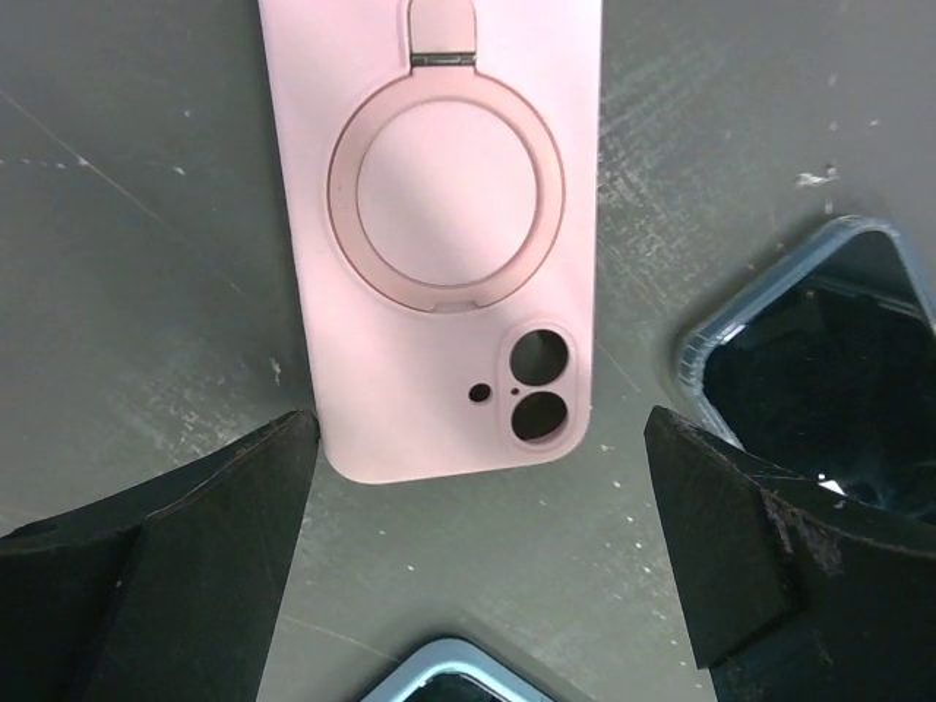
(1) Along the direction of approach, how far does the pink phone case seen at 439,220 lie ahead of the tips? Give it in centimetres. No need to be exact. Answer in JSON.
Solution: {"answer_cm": 3}
